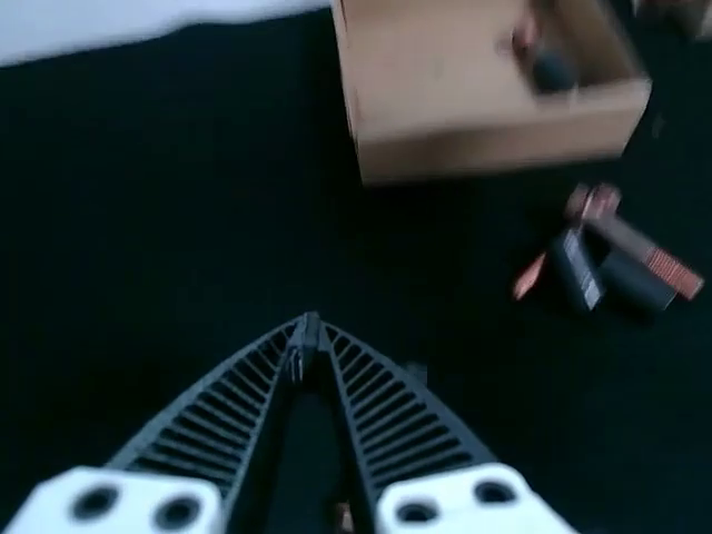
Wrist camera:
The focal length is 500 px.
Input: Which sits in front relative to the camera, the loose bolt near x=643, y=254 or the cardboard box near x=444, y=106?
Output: The loose bolt.
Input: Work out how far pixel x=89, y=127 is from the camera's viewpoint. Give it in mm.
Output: 348 mm.
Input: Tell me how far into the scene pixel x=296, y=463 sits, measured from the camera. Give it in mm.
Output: 214 mm.
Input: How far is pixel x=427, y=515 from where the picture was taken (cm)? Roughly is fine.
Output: 7 cm.
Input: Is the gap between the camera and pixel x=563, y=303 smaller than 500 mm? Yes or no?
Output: Yes.
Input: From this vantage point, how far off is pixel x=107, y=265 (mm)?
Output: 284 mm.
